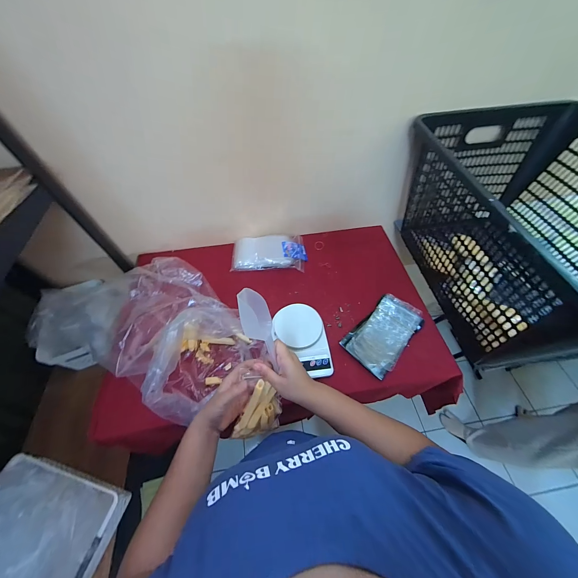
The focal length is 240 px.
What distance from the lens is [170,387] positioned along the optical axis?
48.8cm

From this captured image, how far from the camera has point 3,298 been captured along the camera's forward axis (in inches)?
21.65

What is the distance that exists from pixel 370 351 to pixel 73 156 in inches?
31.99

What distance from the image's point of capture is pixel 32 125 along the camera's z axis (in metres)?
0.482

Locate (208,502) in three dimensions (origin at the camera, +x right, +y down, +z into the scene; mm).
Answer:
(-83, 222, 253)

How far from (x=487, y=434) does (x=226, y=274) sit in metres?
1.310

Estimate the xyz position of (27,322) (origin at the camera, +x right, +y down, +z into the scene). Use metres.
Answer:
(-0.680, 0.086, 0.635)

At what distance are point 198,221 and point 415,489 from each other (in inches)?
32.58

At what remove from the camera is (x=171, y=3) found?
1.856ft

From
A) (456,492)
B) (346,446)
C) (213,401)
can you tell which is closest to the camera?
(456,492)

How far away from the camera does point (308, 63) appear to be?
68.7 centimetres

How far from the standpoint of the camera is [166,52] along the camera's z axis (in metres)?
0.597

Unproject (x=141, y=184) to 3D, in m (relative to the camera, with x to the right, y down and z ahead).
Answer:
(-0.417, -0.295, 0.689)

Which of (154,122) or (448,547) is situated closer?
(448,547)

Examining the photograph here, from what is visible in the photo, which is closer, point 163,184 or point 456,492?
point 456,492

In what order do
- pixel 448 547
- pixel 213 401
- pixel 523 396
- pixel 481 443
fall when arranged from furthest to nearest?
1. pixel 523 396
2. pixel 481 443
3. pixel 213 401
4. pixel 448 547

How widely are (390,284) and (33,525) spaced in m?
0.945

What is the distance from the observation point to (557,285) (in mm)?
317

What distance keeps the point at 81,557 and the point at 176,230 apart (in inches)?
30.47

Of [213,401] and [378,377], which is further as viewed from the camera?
[378,377]

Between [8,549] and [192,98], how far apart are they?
1081 millimetres

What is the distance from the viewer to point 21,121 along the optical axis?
0.468m

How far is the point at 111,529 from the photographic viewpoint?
532mm
